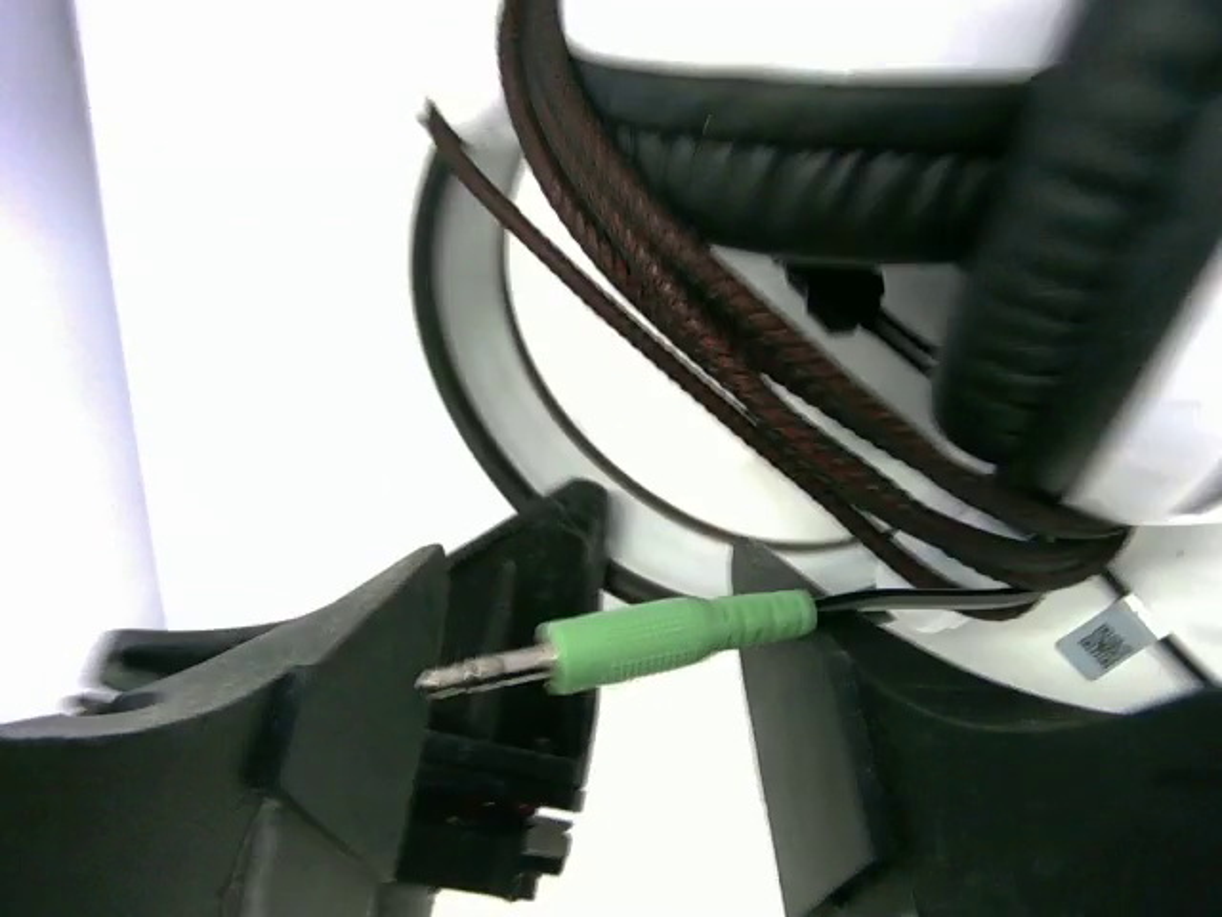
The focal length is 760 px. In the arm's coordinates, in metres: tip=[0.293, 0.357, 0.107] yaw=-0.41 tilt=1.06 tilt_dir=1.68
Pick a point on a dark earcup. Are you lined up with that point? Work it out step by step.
Dark earcup: pixel (995, 386)
Spot straight below the gripper: (785, 529)
Gap right in the picture ~ 0.072 m
Gap up in the picture ~ 0.029 m
Picture right, in the arm's axes = (cos(yaw), sin(yaw)) = (cos(-0.41), sin(-0.41)) = (0.917, -0.399)
Picture up, in the arm's axes = (-sin(yaw), cos(yaw)) = (0.399, 0.917)
Move = gap right * picture right + gap up * picture up = 0.072 * (0.917, -0.399) + 0.029 * (0.399, 0.917) = (0.078, -0.002) m
Target = tip + move = (0.293, 0.357) + (0.078, -0.002) = (0.371, 0.355) m
Distance to move = sqrt(0.078**2 + (-0.002)**2) = 0.078 m
Lined up (within 0.02 m)? 0.078 >= 0.02, so no
